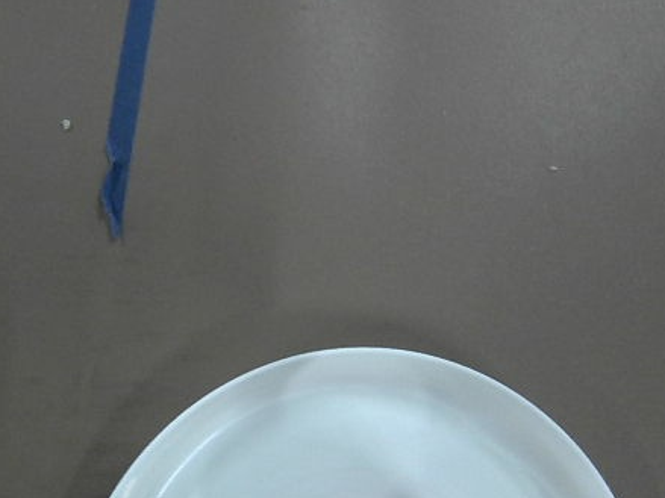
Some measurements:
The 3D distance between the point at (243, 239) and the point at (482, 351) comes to 4 in.
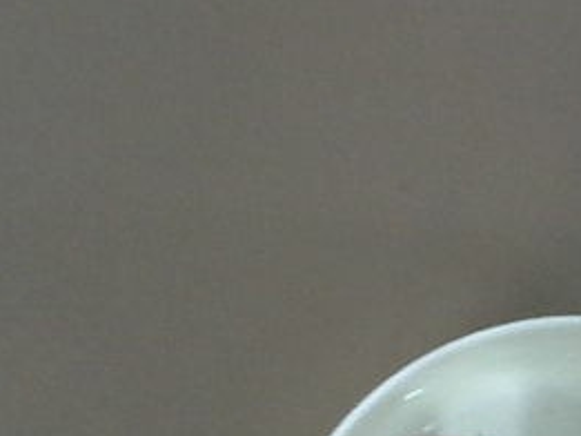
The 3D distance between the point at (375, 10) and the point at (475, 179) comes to 2 in.
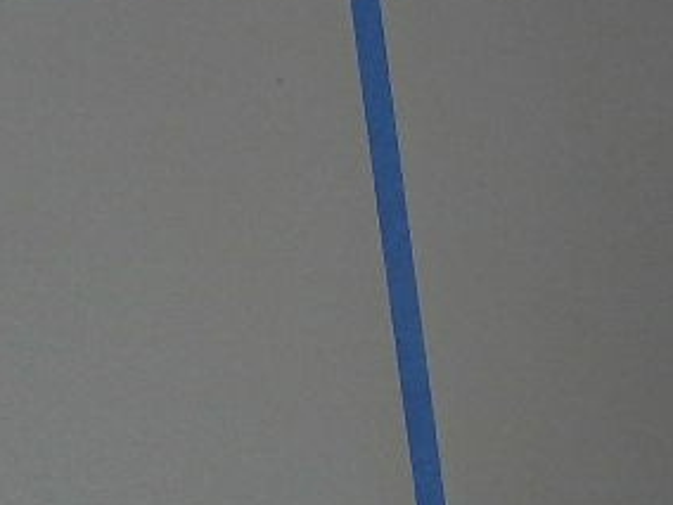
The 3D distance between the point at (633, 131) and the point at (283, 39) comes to 5 in.
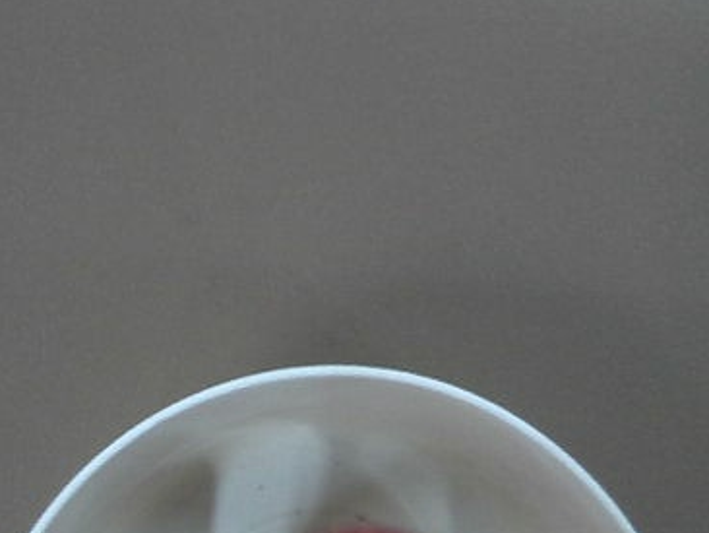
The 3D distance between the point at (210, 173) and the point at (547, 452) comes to 4 in.
